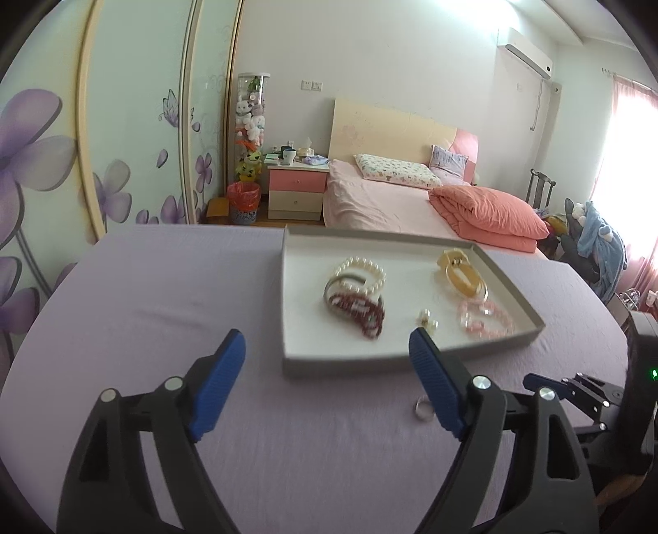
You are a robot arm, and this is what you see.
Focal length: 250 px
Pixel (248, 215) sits 5.9 ft from the camera.
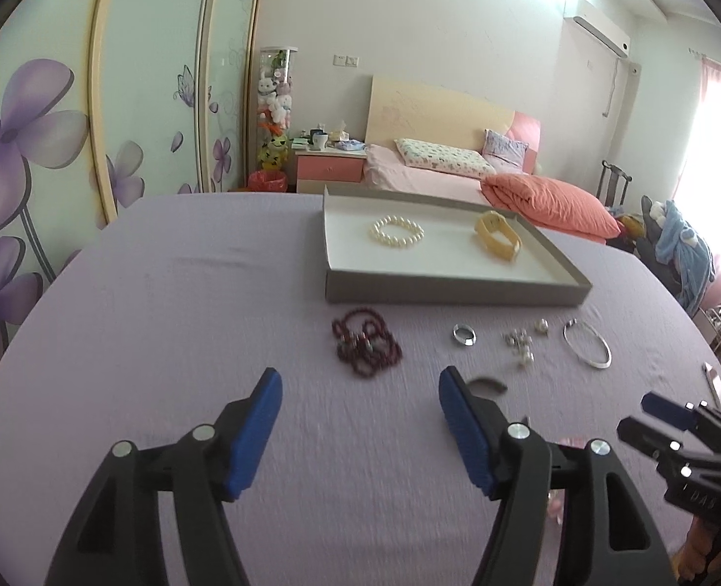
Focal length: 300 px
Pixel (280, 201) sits 1.4 ft from the camera.
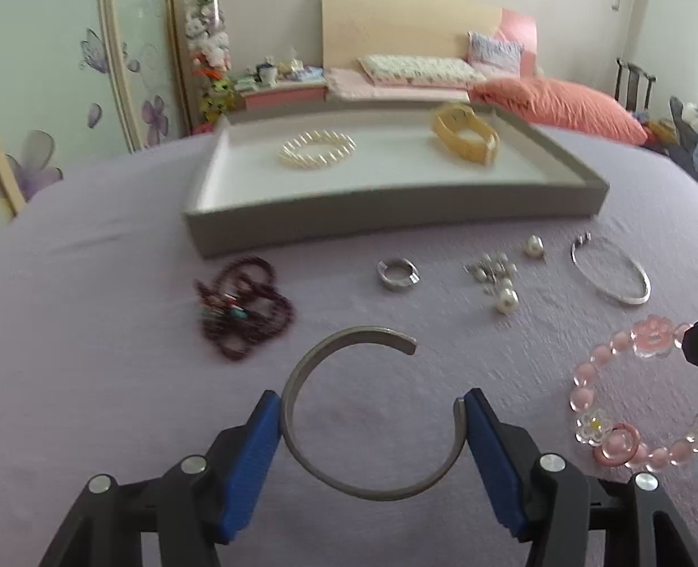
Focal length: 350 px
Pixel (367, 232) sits 0.7 ft from the camera.
